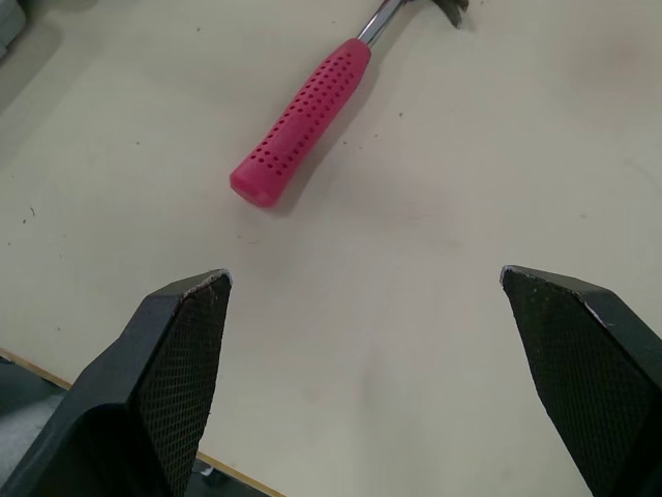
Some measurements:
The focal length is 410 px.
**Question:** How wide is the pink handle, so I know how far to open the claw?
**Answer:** Around 0.020 m

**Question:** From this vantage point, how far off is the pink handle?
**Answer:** Around 0.179 m

